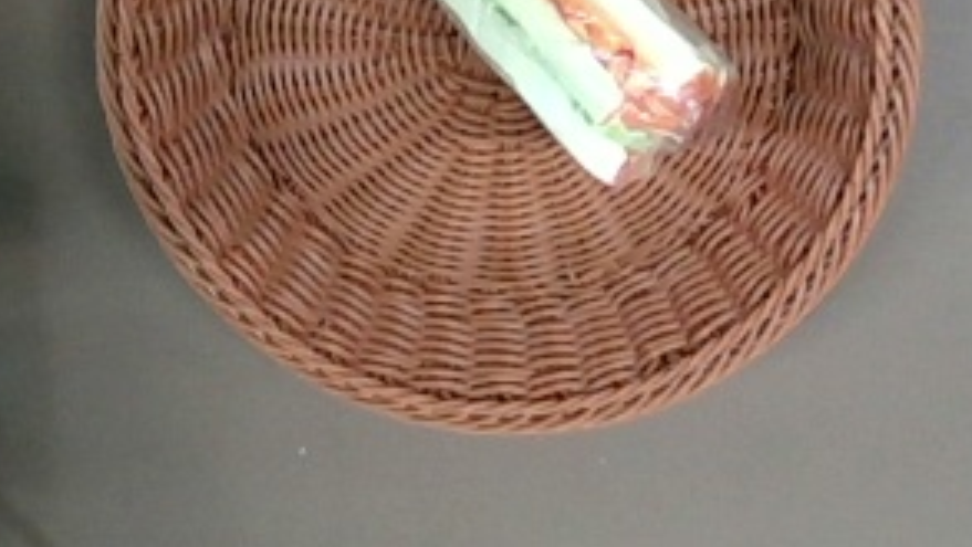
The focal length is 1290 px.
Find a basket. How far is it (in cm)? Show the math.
Pixel: (250, 61)
Endpoints: (97, 33), (920, 33)
Size in pixels = 920 - 97 = 823 px
Physical size ~ 29.2 cm
Distance from the camera = focal length * physical size / size in pixels = 1290 * 29.2 / 823 = 45.8 cm
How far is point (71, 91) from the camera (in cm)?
53.2
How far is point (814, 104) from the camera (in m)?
0.48
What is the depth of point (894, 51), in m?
0.45
